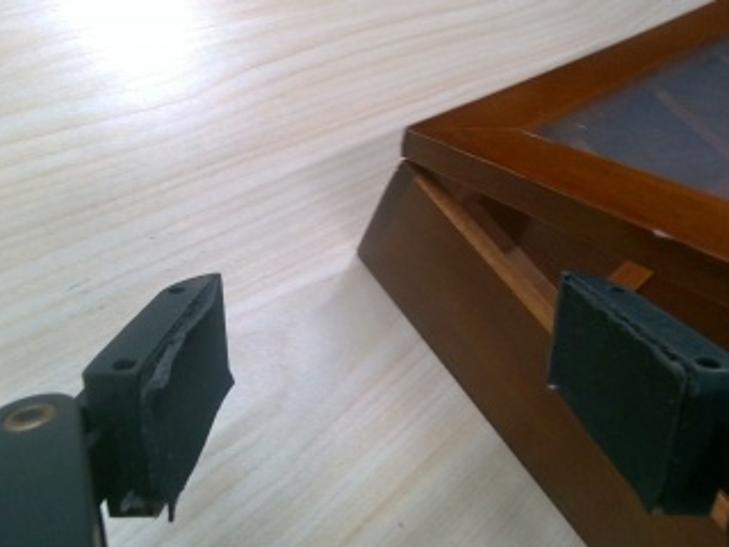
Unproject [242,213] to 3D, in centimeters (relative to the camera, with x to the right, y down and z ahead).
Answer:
(-4.6, -2.3, 18.6)

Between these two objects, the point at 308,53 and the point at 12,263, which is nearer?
the point at 12,263

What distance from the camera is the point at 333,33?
25.6 cm

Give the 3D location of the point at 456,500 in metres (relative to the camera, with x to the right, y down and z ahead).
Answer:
(0.029, 0.071, 0.155)

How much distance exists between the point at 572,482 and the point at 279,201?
0.458 ft

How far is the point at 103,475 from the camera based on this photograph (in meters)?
0.064

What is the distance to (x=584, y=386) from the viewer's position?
0.089 meters

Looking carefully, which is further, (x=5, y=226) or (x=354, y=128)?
(x=354, y=128)

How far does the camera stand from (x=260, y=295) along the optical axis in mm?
171

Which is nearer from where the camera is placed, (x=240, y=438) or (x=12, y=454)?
(x=12, y=454)

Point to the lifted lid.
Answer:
[632,194]

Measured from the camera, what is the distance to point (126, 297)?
0.158 meters

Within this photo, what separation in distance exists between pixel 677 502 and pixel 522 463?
0.336 feet

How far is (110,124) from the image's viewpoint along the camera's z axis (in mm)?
189

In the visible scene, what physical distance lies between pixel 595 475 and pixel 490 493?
3.5 centimetres

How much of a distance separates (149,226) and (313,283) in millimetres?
62

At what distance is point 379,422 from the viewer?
0.161m

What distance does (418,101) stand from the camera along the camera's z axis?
0.807 ft
